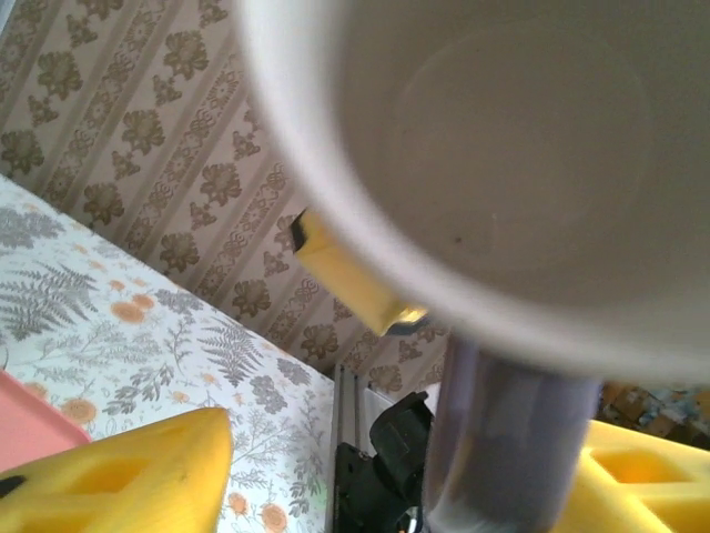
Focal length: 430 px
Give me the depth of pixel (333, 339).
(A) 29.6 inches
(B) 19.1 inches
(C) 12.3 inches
(A)

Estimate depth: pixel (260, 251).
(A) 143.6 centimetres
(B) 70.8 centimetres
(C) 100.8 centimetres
(B)

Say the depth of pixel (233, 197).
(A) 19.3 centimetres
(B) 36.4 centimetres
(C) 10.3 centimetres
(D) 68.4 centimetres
(D)

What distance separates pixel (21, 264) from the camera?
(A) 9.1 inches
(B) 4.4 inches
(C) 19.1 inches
(C)

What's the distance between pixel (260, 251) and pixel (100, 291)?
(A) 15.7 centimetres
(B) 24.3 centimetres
(B)

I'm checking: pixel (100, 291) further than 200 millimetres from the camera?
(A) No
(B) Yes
(B)

